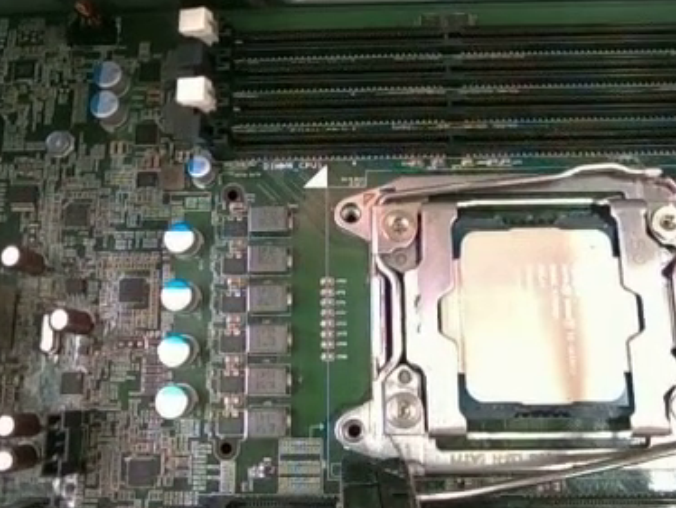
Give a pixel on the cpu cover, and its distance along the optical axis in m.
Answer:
[427, 243], 0.184 m

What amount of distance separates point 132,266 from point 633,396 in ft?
0.432

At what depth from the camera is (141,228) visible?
19.4cm

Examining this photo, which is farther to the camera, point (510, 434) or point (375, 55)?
point (375, 55)

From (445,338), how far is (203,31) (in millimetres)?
101

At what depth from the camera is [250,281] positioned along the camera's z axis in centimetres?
18.8

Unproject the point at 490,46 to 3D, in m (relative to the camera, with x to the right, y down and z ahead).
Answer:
(0.043, -0.058, 0.196)

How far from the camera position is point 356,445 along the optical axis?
181 millimetres

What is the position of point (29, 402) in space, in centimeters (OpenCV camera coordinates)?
(-8.0, 3.8, 18.6)

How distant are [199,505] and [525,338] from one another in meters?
0.089

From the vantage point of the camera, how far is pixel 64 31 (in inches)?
8.08

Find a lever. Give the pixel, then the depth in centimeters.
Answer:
[557,474], 17.7 centimeters

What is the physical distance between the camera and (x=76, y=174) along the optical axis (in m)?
0.197

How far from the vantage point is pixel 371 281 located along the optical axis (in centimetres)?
18.6

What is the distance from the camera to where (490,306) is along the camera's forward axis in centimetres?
18.0

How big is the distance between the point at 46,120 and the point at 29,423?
8.3 centimetres

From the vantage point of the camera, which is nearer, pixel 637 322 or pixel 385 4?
pixel 637 322

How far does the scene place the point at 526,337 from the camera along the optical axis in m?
0.178

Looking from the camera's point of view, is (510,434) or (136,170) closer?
(510,434)
